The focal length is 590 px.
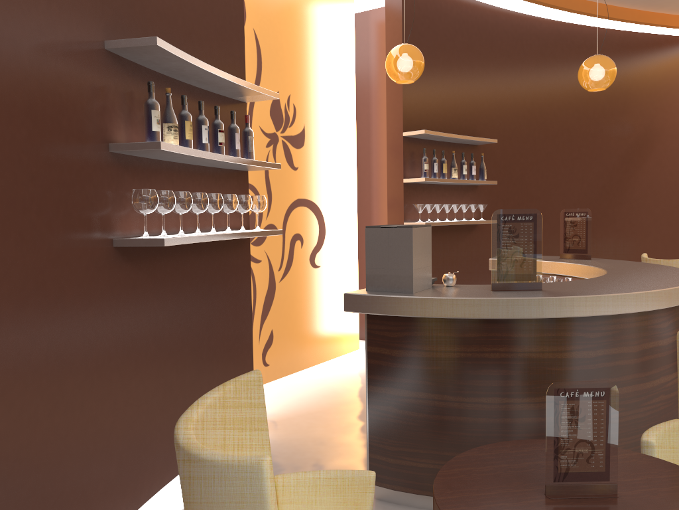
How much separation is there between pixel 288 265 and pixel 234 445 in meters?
3.77

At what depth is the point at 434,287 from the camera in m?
3.16

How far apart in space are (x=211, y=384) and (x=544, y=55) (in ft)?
18.9

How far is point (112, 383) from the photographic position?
2.62 m

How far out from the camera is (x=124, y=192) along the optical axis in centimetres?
273

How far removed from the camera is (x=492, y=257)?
2.99 meters

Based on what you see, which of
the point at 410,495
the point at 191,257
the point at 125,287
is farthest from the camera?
the point at 191,257

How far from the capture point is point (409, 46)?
437 centimetres

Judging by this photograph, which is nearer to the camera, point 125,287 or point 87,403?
point 87,403

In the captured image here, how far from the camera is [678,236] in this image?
26.4 ft

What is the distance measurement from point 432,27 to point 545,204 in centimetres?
263

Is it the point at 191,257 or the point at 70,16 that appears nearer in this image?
the point at 70,16

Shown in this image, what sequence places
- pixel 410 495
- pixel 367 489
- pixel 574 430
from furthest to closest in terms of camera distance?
pixel 410 495, pixel 367 489, pixel 574 430

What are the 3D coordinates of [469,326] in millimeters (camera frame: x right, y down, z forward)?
(625, 344, 2836)

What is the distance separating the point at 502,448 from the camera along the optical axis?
2054 millimetres

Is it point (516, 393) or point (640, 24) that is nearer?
point (516, 393)

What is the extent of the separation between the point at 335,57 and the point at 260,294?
260 centimetres

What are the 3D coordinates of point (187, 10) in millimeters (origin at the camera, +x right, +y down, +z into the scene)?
(-846, -1358, 3268)

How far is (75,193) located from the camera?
236 cm

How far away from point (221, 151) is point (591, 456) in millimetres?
2444

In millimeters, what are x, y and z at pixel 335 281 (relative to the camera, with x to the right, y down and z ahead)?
(-45, 280, 6122)

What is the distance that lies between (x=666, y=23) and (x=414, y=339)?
693 cm

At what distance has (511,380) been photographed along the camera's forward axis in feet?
9.29
